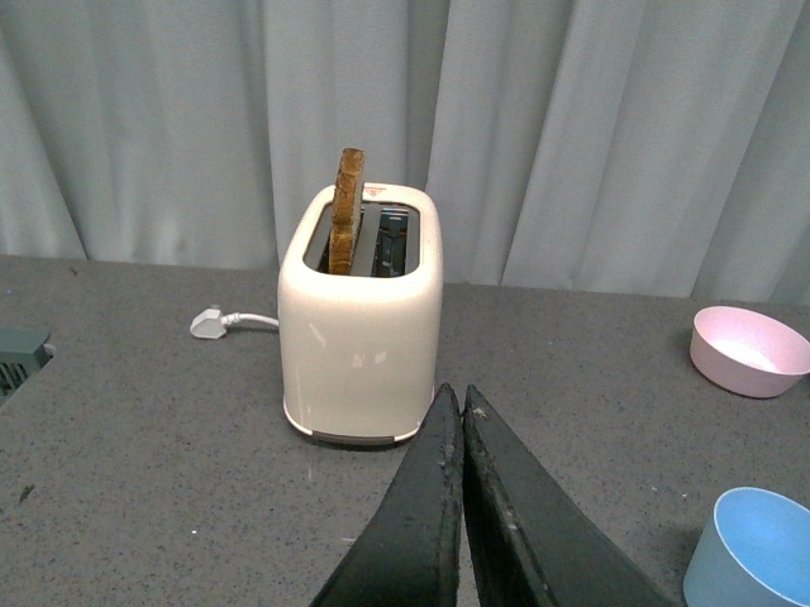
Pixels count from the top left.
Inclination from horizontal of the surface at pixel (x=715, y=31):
88°
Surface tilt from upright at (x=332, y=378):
2°
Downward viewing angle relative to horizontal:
33°
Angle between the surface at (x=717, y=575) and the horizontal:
81°
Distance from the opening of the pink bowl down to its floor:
0.038 m
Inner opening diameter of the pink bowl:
0.121 m
